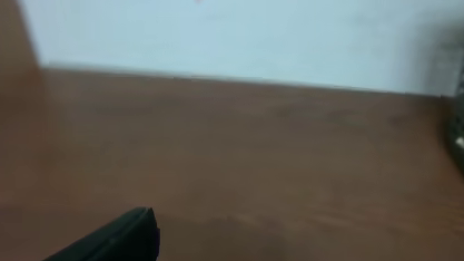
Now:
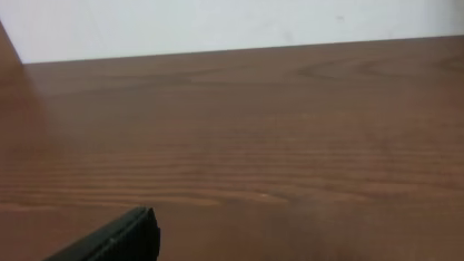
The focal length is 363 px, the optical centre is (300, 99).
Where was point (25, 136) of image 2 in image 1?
[52, 143]
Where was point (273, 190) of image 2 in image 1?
[253, 214]
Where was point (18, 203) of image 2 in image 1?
[56, 203]
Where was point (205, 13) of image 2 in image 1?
[208, 49]
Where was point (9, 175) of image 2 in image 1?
[44, 178]
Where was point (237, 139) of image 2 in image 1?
[228, 168]
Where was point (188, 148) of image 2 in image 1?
[190, 172]
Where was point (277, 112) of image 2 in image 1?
[261, 147]
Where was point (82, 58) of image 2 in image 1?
[94, 69]
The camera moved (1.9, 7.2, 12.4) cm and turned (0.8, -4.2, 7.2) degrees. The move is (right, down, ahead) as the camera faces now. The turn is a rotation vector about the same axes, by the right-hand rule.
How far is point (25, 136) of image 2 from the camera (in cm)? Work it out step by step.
Match in image 1: (52, 143)
Lens distortion: too large to triangulate
Depth ≈ 44.9 cm
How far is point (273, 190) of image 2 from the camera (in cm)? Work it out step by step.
Match in image 1: (253, 214)
Lens distortion: small
Corrected for the turn = (253, 214) rotated by (-0.8, 4.2, -7.2) degrees = (295, 222)
Disparity in y = 222 - 190 = 32 px
Pixels from centre = 222 - 99 = 123 px
Depth = (focal length × move down - pixels from centre × move ahead) / disparity = (363 × 7.2 - 123 × 12.4) / 32 = (2613.6 - 1525.2) / 32 = 1088.4 / 32 = 34.0 cm
